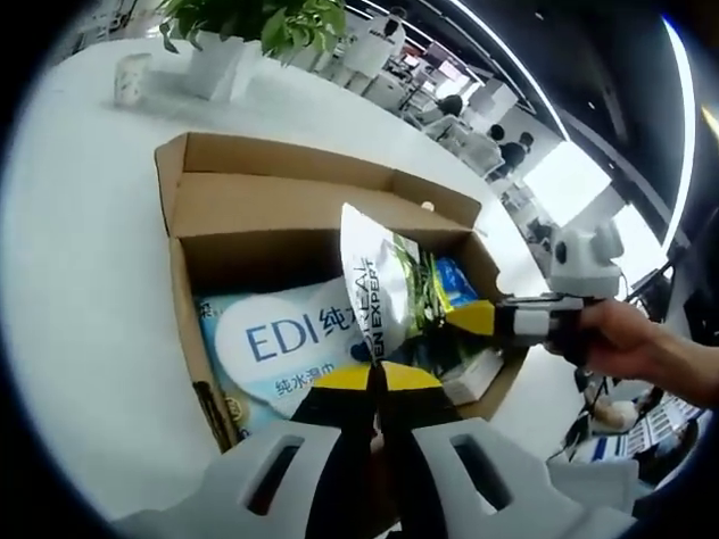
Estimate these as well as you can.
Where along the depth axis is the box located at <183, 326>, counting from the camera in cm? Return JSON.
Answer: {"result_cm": 6.9}
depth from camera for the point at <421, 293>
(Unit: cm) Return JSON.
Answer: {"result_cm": 16.8}
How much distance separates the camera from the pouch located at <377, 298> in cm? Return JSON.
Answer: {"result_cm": 12.6}
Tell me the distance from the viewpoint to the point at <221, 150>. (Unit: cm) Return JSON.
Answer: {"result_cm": 18.7}
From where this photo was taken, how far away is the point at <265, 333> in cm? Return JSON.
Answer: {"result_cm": 11.3}
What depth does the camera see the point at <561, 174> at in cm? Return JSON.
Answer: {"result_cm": 367.8}
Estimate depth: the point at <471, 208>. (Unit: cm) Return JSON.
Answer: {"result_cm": 26.9}
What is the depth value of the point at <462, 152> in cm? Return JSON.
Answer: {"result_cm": 262.8}
